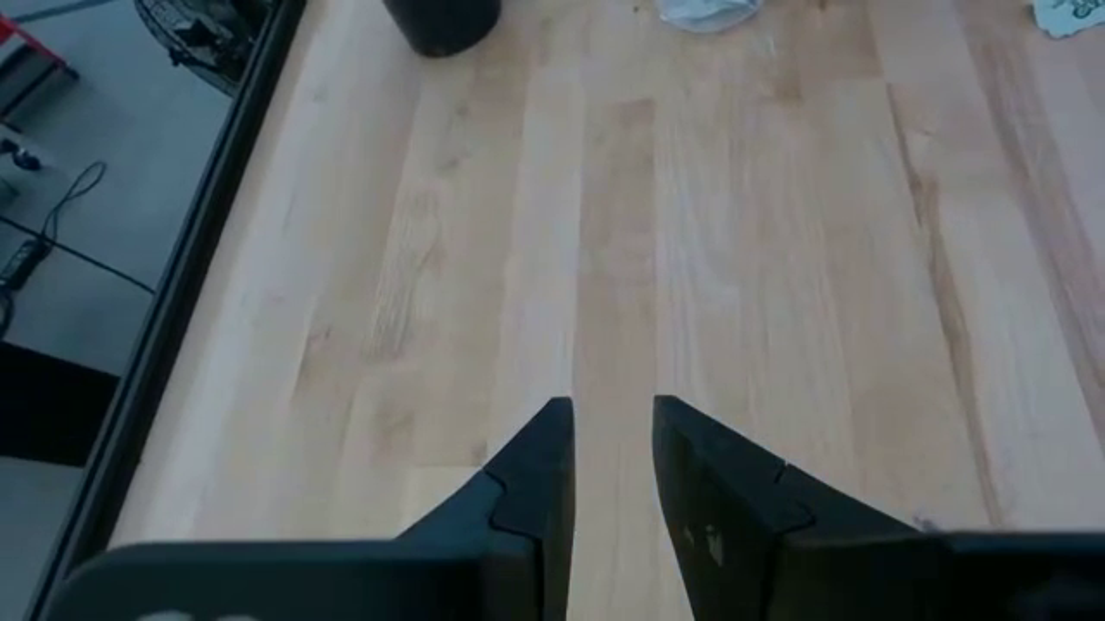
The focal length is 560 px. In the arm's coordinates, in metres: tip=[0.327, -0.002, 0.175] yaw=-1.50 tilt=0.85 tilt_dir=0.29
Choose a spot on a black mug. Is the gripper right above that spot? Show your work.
Black mug: at (442, 25)
Going straight down, the gripper lands at: (672, 528)
Error right in the picture ≈ -0.140 m
Error up in the picture ≈ 0.373 m
Picture right, in the arm's axes = (cos(yaw), sin(yaw)) = (cos(-1.50), sin(-1.50)) = (0.071, -0.997)
Picture up, in the arm's axes = (-sin(yaw), cos(yaw)) = (0.997, 0.071)
Move = error right × picture right + error up × picture up = -0.140 × (0.071, -0.997) + 0.373 × (0.997, 0.071) = (0.362, 0.166) m
New position = tip + move = (0.327, -0.002) + (0.362, 0.166) = (0.689, 0.164) m
Length of the move = √(0.362² + 0.166²) = 0.398 m
Lined up (within 0.02 m)? 0.398 ≥ 0.02, so no
